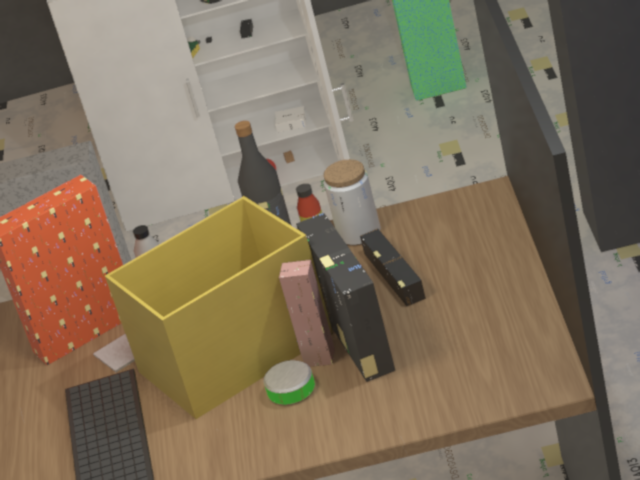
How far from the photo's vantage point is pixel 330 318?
3219mm

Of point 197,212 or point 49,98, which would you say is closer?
point 197,212

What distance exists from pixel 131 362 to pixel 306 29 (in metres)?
1.802

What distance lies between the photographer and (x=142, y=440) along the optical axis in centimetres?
308.0

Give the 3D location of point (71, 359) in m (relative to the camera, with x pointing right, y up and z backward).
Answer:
(-0.462, -0.222, -3.345)

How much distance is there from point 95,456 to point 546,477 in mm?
1226

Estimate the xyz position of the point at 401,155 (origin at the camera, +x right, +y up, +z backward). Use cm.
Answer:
(23.2, 24.1, -512.4)

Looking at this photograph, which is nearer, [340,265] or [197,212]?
[340,265]

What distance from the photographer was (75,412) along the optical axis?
318.3cm

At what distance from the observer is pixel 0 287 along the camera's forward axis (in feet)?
16.468

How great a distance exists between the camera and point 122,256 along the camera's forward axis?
483.8cm

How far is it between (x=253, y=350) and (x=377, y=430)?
28.7 cm

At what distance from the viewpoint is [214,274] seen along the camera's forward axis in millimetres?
3278

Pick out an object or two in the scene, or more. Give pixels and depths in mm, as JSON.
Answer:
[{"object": "box", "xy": [307, 313], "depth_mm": 3099}]

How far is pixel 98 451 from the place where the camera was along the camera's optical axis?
10.109 feet

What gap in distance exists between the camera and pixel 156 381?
3202 millimetres

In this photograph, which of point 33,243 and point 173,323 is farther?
point 33,243

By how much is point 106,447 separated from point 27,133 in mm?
2792
